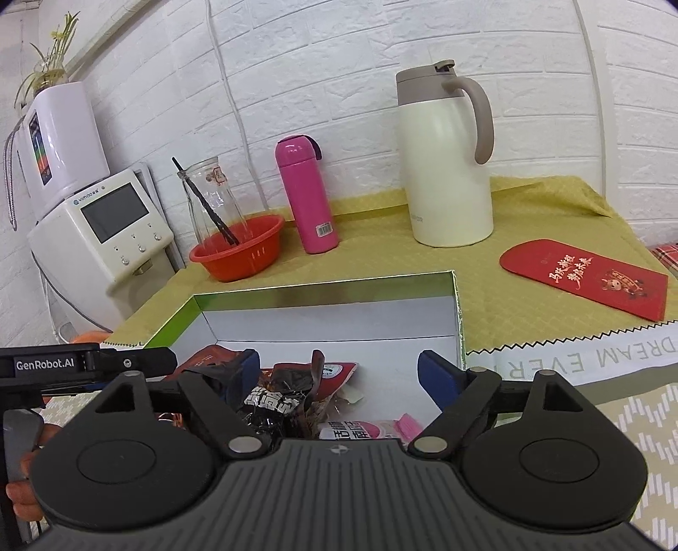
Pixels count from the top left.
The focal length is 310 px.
> Kindly provide the distance between the dispenser at x=110, y=236 and the flask at x=307, y=198.
A. 44.9 centimeters
B. 24.3 centimeters
C. 13.2 centimeters
A
> Checking: how far is the snack packets at x=339, y=429 from my camera right now?
A. 39.9 centimeters
B. 62.4 centimeters
C. 16.3 centimeters
D. 25.5 centimeters
C
> Depth-wise, the red envelope at x=589, y=277 or the flask at x=307, y=198: which comes first?
A. the red envelope
B. the flask
A
> Quick one: depth of the dispenser at x=110, y=236?
A. 55.2 centimeters
B. 106.8 centimeters
A
> From the camera's point of view, is point x=128, y=382 more than 13 centimeters away?
A. No
B. Yes
A
